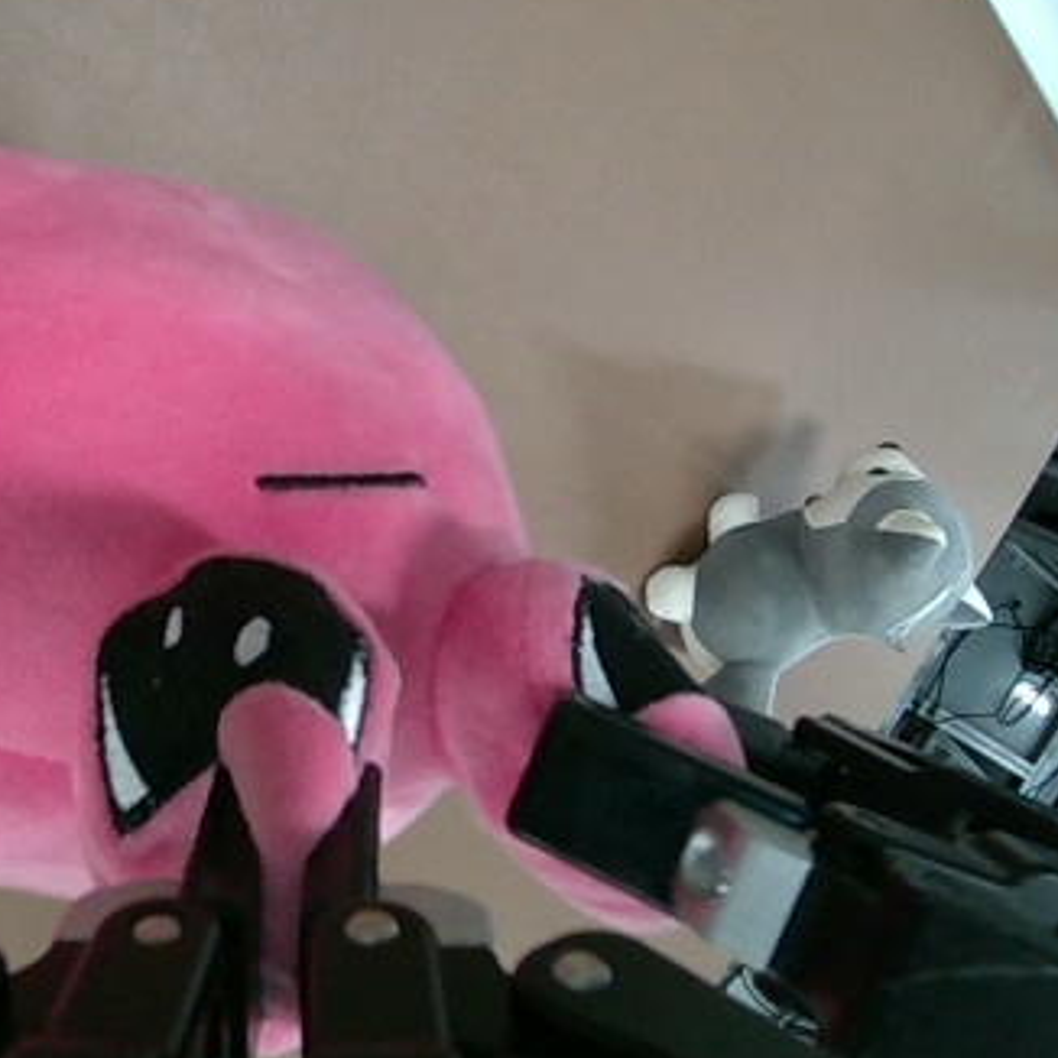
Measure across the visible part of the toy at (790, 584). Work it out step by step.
True size: about 19.4 cm
Opposite edges: (680, 629), (960, 516)
Size in pixels = sqrt((960 - 680)^2 + (629 - 516)^2) = 302 px
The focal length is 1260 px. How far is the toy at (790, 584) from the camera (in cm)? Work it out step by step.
Depth = focal length * true size / size in pixels = 1260 * 19.4 / 302 = 80.9 cm
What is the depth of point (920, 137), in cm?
86.1
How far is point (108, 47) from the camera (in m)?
0.53
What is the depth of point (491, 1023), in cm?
11.0
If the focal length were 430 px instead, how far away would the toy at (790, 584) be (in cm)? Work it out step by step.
Depth = focal length * true size / size in pixels = 430 * 19.4 / 302 = 27.6 cm
